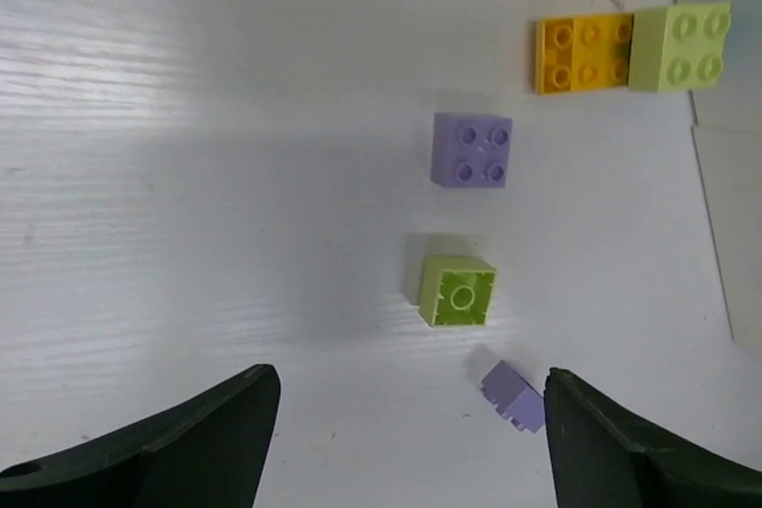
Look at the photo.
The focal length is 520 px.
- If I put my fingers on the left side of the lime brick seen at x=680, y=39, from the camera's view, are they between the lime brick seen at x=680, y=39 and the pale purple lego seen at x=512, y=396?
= yes
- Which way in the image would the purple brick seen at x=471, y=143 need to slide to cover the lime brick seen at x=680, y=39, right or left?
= right
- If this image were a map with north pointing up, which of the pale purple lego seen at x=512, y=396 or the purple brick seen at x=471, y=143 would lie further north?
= the purple brick
